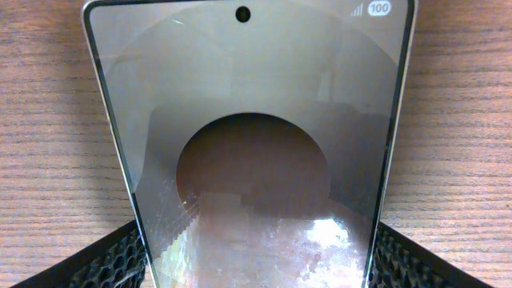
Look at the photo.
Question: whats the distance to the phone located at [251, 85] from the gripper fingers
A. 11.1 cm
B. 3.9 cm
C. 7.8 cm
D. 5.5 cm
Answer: D.

